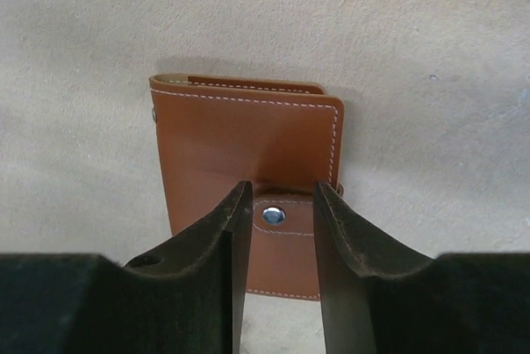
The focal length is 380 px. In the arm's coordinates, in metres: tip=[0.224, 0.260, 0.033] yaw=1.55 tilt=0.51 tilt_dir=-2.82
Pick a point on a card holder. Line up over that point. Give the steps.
Card holder: at (252, 130)
Spot straight below the gripper: (285, 180)
Offset right in the image ≈ -0.012 m
Offset up in the image ≈ 0.022 m
Image right, in the arm's axes = (cos(yaw), sin(yaw)) = (cos(1.55), sin(1.55)) = (0.021, 1.000)
Image up, in the arm's axes = (-sin(yaw), cos(yaw)) = (-1.000, 0.021)
Move = offset right × image right + offset up × image up = -0.012 × (0.021, 1.000) + 0.022 × (-1.000, 0.021) = (-0.022, -0.012) m
Target = tip + move = (0.224, 0.260) + (-0.022, -0.012) = (0.202, 0.248) m
Length of the move = √((-0.022)² + (-0.012)²) = 0.025 m
Lined up before the move (within 0.02 m)? 0.025 ≥ 0.02, so no
